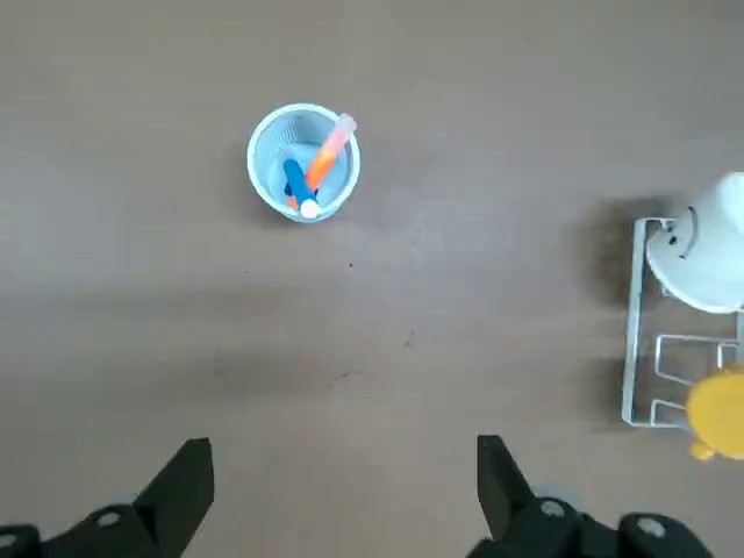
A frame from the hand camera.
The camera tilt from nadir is 5°.
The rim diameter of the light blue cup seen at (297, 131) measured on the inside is 81 mm.
